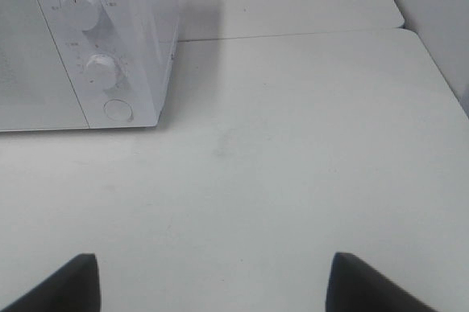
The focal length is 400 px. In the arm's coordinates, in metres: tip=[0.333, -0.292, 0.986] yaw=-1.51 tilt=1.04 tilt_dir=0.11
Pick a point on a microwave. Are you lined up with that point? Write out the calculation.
Microwave: pixel (59, 65)
Spot straight below the gripper: below the picture
Offset right in the picture ≈ -0.182 m
Offset up in the picture ≈ 0.345 m
Picture right, in the arm's axes = (cos(yaw), sin(yaw)) = (cos(-1.51), sin(-1.51)) = (0.061, -0.998)
Picture up, in the arm's axes = (-sin(yaw), cos(yaw)) = (0.998, 0.061)
Move = offset right × picture right + offset up × picture up = -0.182 × (0.061, -0.998) + 0.345 × (0.998, 0.061) = (0.333, 0.203) m
Goal = tip + move = (0.333, -0.292) + (0.333, 0.203) = (0.666, -0.089) m
Distance to move = √(0.333² + 0.203²) = 0.390 m
Lined up (within 0.02 m)? 0.390 ≥ 0.02, so no
